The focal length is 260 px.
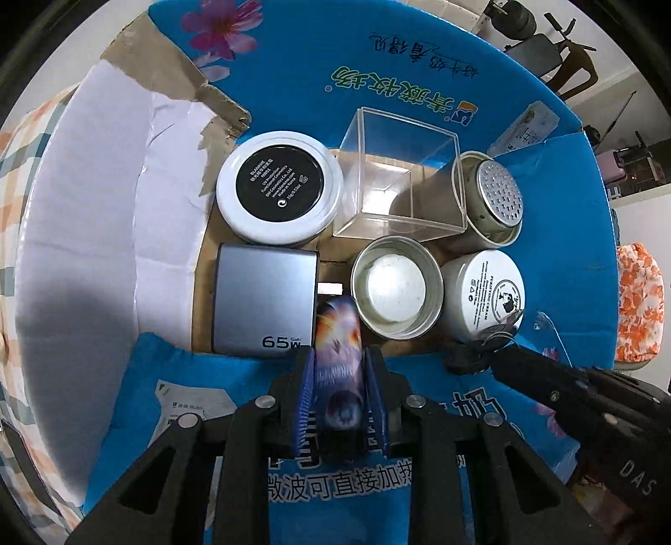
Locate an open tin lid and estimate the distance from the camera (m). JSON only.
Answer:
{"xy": [396, 287], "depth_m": 0.149}

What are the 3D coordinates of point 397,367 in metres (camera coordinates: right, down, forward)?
(0.038, 0.053, 0.153)

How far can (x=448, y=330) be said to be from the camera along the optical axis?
0.506 feet

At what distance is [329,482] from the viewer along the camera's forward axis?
8.3cm

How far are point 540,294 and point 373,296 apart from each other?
144mm

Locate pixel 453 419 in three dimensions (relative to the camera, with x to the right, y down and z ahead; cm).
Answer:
(3.7, 4.3, 6.8)

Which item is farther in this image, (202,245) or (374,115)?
(202,245)

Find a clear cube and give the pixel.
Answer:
(403,176)

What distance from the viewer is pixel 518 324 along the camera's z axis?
14.4 centimetres

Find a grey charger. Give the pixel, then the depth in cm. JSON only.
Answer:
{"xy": [264, 298], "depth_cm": 12.0}

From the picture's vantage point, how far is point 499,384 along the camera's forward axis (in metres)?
0.141

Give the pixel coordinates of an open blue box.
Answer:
[420, 55]

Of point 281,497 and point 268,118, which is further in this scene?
point 268,118

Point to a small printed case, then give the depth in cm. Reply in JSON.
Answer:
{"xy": [339, 331], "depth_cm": 12.2}

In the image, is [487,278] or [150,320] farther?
[487,278]

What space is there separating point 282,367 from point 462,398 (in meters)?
0.111

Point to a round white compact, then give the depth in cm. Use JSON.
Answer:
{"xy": [279, 187], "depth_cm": 12.7}

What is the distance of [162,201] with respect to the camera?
0.114 metres

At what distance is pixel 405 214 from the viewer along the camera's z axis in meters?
0.176

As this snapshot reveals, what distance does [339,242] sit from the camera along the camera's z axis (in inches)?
6.53

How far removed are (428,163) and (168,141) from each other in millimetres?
183

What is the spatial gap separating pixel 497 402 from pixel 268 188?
0.615 feet

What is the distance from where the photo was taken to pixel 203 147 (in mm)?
127
